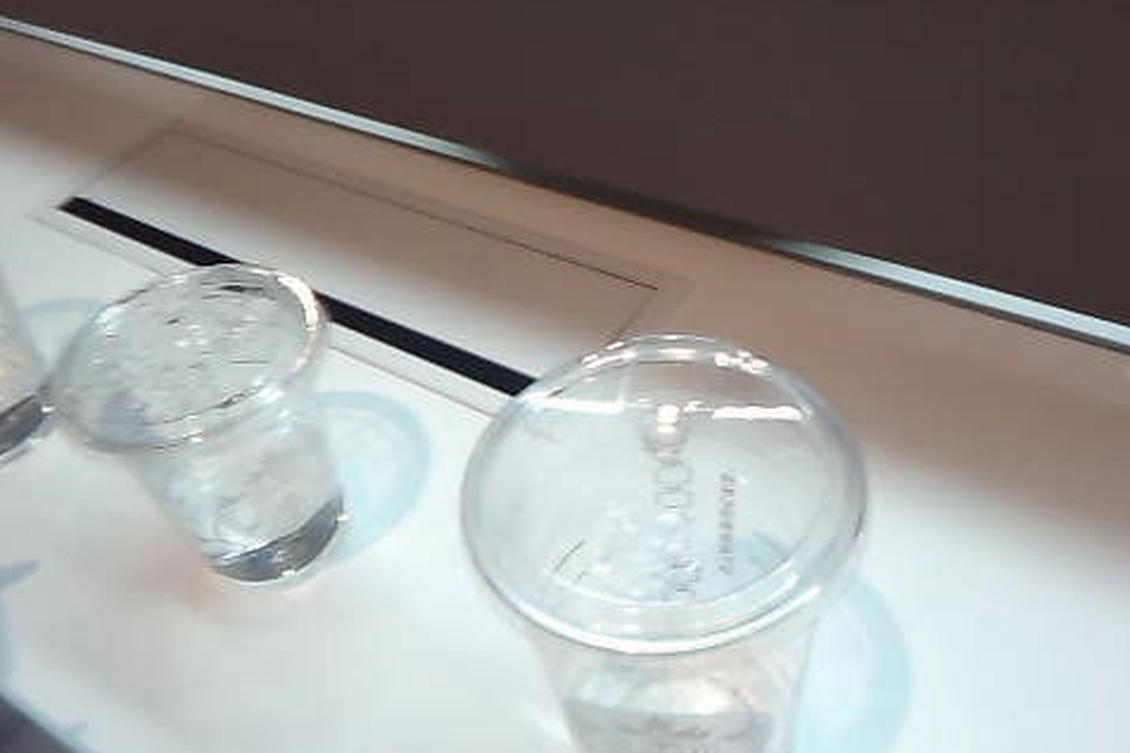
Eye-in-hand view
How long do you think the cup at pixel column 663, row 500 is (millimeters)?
122 mm
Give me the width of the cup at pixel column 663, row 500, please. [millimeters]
83 mm
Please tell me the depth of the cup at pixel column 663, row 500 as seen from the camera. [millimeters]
253 mm
